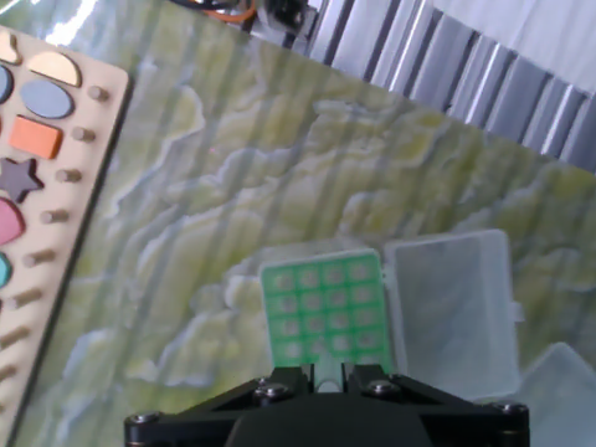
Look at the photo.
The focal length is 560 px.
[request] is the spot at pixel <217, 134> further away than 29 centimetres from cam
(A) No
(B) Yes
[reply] (B)
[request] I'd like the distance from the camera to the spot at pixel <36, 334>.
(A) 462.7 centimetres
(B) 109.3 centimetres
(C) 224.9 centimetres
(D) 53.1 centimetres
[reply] (D)
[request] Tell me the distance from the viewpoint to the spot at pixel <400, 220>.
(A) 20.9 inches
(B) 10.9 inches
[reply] (A)
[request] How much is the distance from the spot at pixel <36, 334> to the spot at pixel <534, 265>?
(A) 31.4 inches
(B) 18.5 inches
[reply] (B)
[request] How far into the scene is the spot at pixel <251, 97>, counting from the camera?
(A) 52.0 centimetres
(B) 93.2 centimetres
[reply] (A)
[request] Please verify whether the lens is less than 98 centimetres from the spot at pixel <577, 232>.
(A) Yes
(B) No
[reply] (A)
